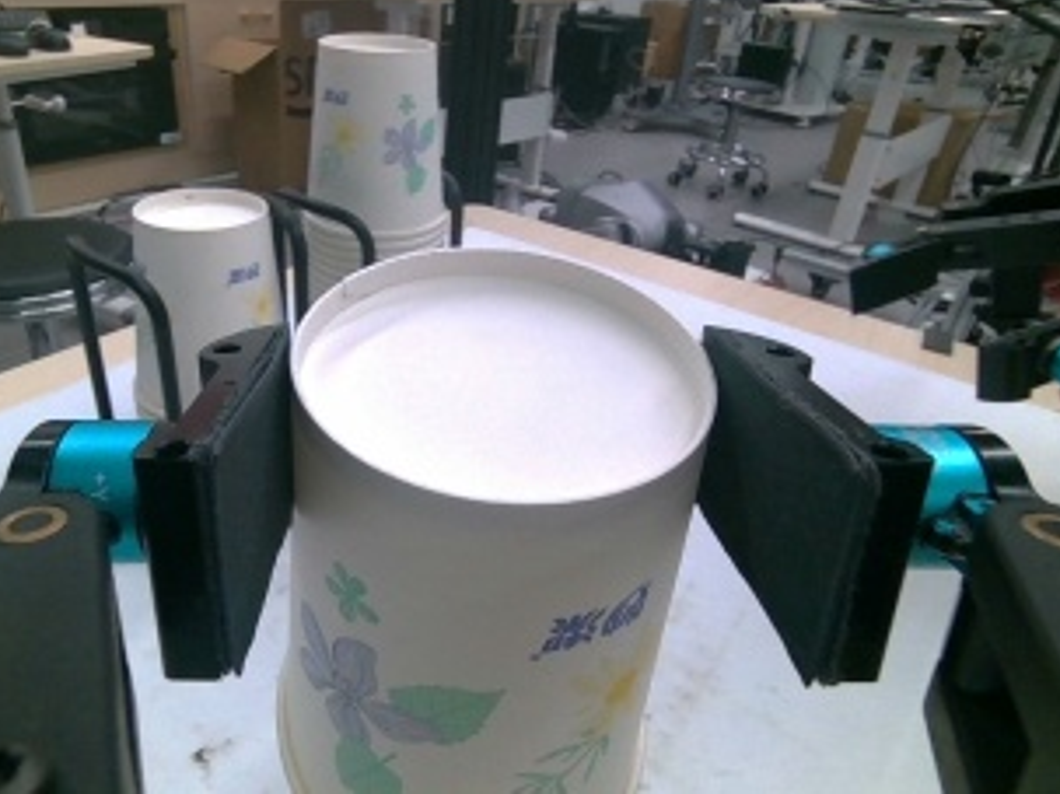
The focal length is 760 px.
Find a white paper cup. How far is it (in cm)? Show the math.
Position in the image: (505, 383)
Endpoints: (294, 516), (685, 529)
Apparent span = sqrt((685 - 294)^2 + (529 - 516)^2) = 391 px
True span: about 4.7 cm
Depth = focal length * true span / apparent span = 760 * 4.7 / 391 = 9.1 cm
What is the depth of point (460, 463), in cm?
8.2
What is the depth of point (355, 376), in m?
0.093
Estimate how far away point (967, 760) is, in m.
0.067
